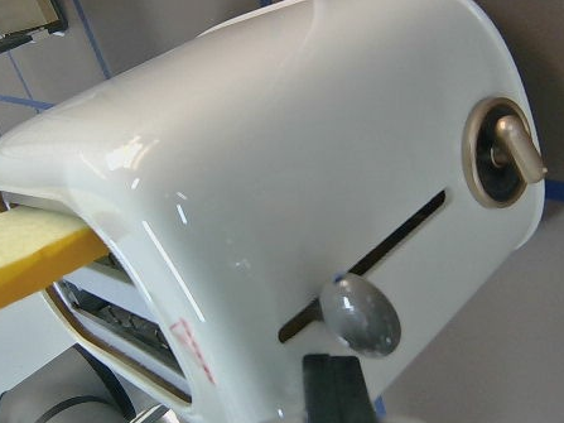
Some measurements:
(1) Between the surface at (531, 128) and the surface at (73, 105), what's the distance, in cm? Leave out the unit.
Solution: 17.4
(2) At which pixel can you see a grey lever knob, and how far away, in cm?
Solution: (361, 313), 14.8 centimetres
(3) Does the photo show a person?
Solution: Nope
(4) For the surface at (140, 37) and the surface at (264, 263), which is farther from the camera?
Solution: surface at (140, 37)
